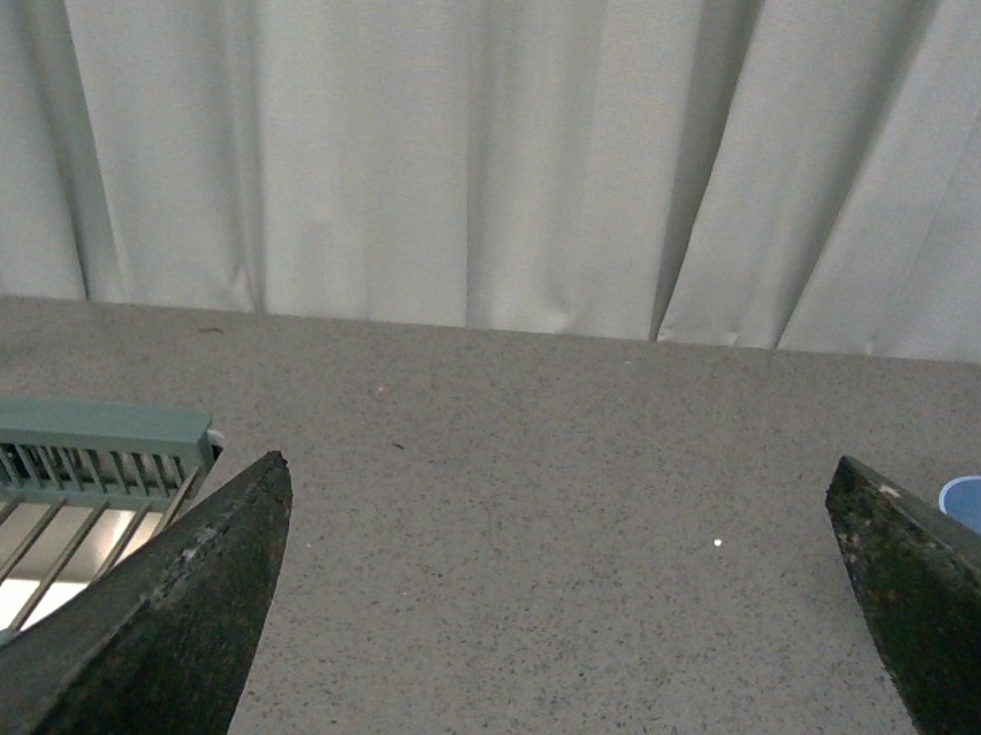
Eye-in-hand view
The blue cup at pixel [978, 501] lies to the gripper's right.
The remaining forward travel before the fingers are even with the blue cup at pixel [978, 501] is 190 millimetres.
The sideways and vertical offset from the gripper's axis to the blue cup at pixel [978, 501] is 260 millimetres to the right and 178 millimetres down.
